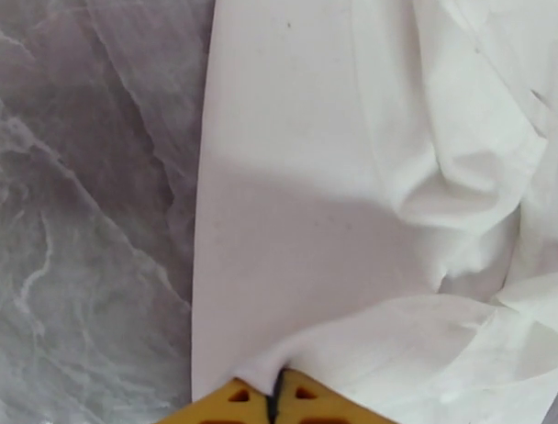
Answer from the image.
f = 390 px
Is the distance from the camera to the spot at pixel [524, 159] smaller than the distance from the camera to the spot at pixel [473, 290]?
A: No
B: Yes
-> B
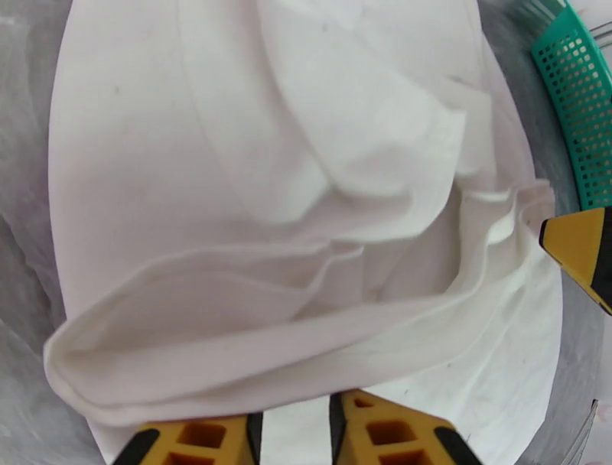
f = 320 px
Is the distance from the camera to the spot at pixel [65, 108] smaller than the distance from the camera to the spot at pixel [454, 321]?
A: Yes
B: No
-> A
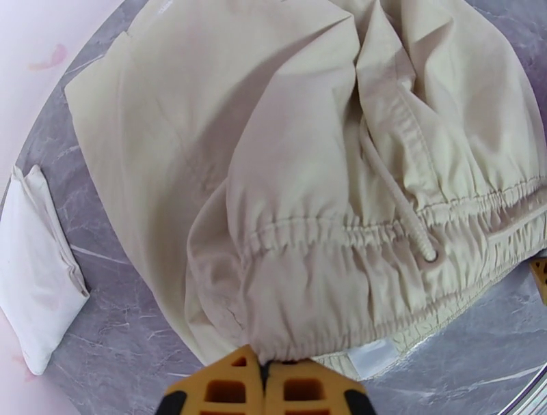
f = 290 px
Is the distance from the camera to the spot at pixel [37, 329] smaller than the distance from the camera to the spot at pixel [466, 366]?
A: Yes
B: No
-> B
